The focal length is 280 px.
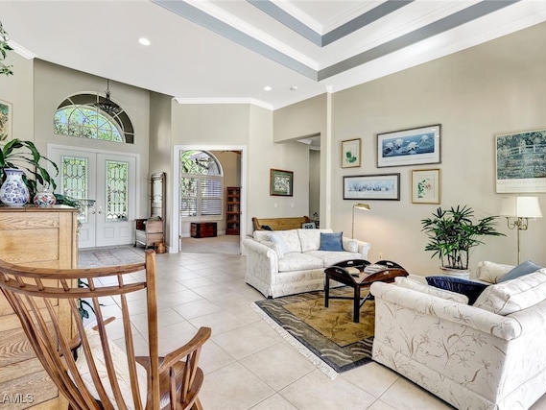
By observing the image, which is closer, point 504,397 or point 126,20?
point 504,397

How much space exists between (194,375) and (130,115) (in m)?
7.55

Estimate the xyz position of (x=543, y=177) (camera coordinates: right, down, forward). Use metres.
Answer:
(3.14, -0.32, 3.23)

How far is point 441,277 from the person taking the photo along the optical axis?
210 centimetres

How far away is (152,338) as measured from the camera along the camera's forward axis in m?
0.79

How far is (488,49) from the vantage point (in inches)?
144

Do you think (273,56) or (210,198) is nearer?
(273,56)

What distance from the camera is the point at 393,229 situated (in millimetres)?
4615

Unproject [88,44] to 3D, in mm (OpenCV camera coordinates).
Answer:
(-2612, -2273, 3977)

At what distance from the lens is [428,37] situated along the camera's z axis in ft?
12.5

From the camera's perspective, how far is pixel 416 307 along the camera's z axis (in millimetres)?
1862

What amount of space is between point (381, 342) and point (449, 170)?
116 inches

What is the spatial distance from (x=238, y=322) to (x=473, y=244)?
3184mm

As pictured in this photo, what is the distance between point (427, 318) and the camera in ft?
6.07

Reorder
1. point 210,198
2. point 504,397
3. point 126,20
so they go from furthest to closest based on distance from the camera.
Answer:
point 210,198, point 126,20, point 504,397

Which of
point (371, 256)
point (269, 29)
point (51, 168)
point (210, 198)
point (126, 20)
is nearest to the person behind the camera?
point (126, 20)

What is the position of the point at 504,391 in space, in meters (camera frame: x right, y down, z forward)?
(1.30, 1.05, 1.57)

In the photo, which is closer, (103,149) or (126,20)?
(126,20)

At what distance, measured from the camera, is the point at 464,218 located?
3.78 meters

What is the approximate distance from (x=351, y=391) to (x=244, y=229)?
15.1ft

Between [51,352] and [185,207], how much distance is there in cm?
862

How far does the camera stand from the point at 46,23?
350 cm

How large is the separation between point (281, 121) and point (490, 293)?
5492 millimetres
